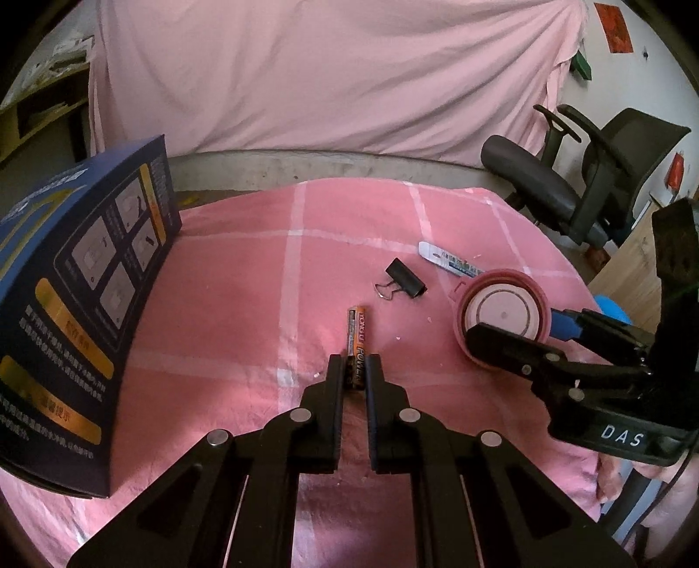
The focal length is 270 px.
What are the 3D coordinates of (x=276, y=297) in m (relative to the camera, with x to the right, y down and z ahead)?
(-0.036, 0.001, 0.128)

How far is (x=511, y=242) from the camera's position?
226mm

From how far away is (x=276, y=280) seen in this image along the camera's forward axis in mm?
136

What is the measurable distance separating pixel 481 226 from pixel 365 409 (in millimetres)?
204

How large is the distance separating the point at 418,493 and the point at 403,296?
4.25 inches

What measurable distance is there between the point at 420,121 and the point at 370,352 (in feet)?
3.22

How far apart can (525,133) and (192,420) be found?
1308 millimetres

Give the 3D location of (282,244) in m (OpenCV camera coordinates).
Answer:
(-0.042, -0.030, 0.157)

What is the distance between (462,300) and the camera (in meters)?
0.13

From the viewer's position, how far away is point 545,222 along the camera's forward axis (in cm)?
59.7

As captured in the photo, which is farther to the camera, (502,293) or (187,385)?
(502,293)

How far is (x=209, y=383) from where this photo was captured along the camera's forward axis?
9.5 centimetres

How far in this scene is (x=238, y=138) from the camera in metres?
0.79

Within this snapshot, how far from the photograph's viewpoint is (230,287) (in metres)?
0.13

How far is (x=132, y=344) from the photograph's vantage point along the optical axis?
95mm

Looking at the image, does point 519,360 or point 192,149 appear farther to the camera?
point 192,149

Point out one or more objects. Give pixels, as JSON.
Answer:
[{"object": "wooden cabinet", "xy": [629, 261]}]

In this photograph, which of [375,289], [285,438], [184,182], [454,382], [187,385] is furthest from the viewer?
[184,182]
